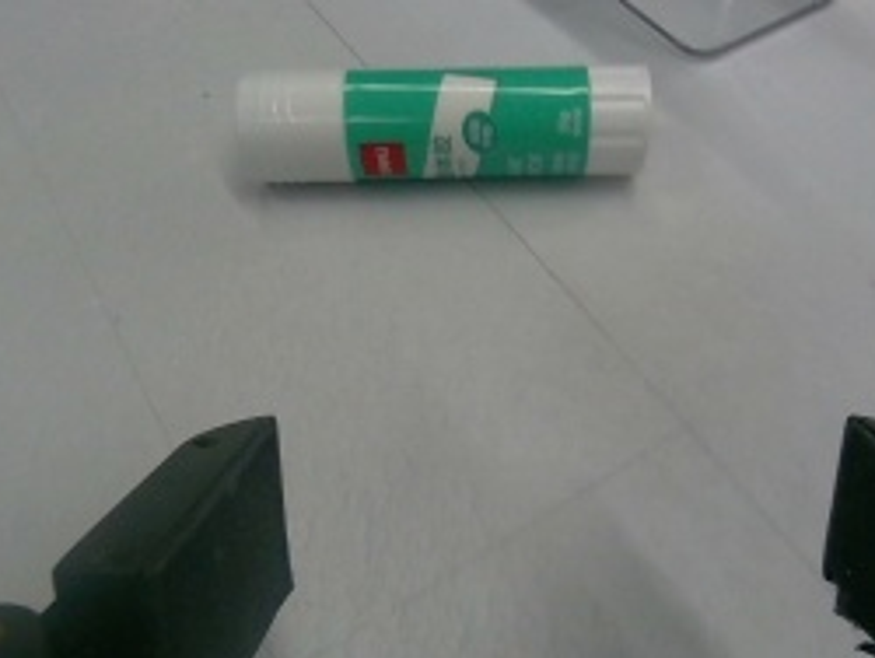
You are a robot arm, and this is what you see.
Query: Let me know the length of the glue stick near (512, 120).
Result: That's around 4 inches.
